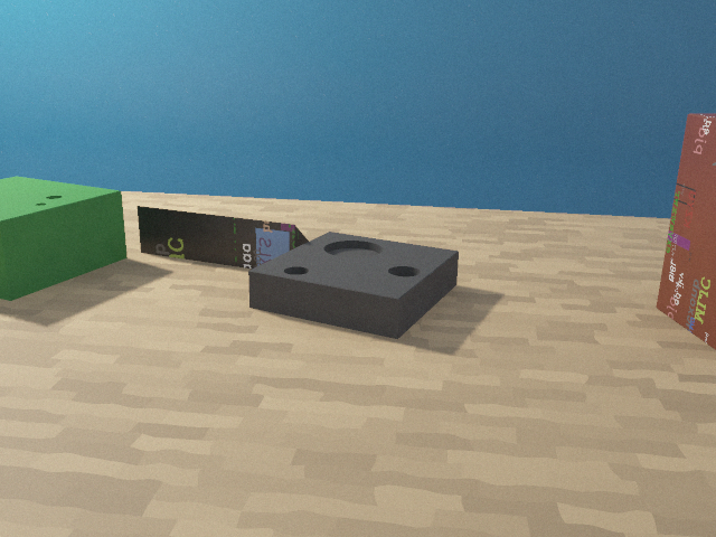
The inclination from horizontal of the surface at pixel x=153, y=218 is 90°.
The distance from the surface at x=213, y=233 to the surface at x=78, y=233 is 8.1 centimeters.
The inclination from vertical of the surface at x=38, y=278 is 0°.
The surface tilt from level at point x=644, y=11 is 90°.
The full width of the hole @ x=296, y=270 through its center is 1.4 centimeters.
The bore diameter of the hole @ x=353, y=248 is 3.6 centimeters.
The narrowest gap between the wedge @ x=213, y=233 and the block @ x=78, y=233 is 1.3 centimeters.
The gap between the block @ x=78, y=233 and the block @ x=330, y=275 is 12.3 centimeters.
